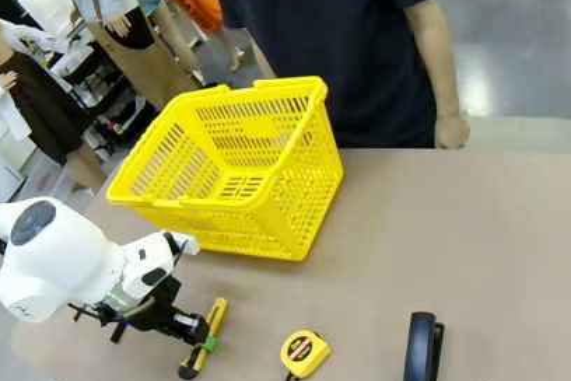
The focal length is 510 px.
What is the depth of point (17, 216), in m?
0.57
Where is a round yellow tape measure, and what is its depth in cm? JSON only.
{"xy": [304, 350], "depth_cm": 67.8}
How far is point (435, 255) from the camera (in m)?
0.71
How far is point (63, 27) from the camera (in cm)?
237.6
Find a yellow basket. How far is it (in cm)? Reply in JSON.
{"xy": [235, 168], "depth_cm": 100.1}
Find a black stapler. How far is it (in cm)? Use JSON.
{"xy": [426, 334], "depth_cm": 58.7}
